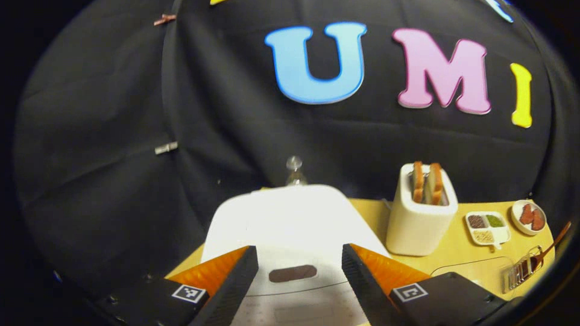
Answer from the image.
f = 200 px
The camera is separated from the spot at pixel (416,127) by 0.491 meters.
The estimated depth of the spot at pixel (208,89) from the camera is 0.627 meters.
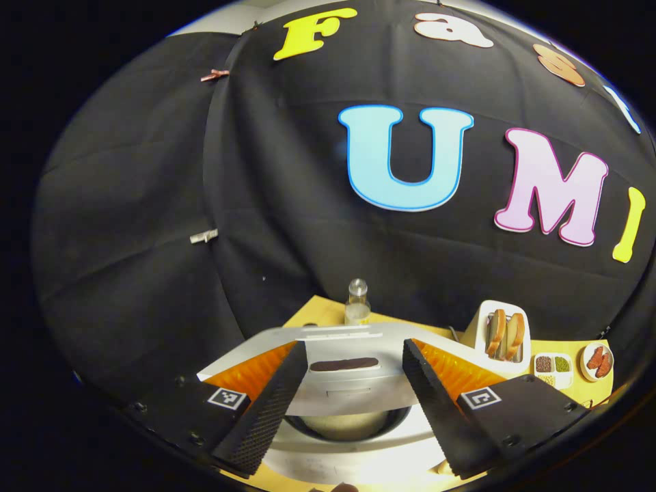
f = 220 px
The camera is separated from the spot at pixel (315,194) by 0.568 meters.
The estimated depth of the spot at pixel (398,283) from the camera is 0.573 meters.
